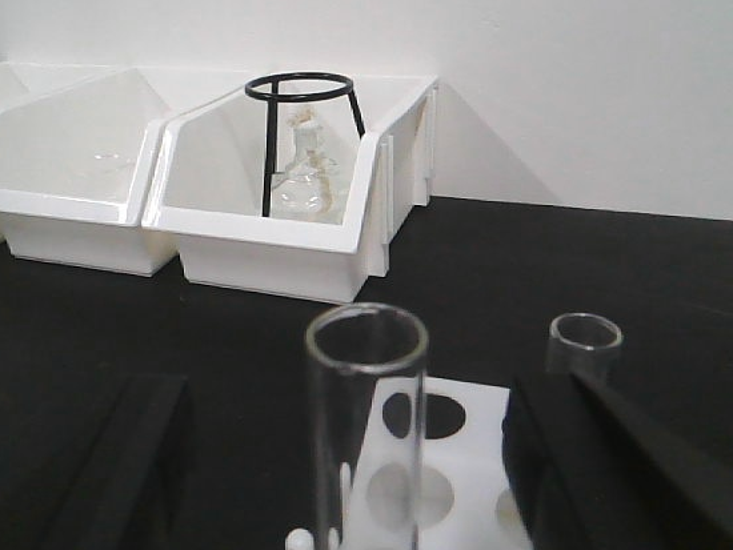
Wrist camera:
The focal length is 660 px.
Tell me the distance from the viewpoint to point 39,60. [metres] Use a full sentence. Answer: Seen from the camera, point 39,60 lies at a depth of 0.680 m.
Find out if the spot at 457,472 is farther than 0.3 m from the camera Answer: no
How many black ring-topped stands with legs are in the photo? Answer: Just one.
Of the two, point 436,92 and point 264,460, which is closest to the camera? Use a full sentence. Answer: Depth-wise, of point 436,92 and point 264,460, the nearer is point 264,460.
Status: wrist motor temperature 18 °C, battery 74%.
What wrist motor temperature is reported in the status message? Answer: 18 °C
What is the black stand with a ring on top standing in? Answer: It is standing in a white open bin.
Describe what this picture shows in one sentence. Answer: Clear glass tubes stand near a white holder with round holes on a black surface, with white bins behind them, one containing a black ring-topped stand and clear glassware, and blurry dark gripper fingers in the foreground.
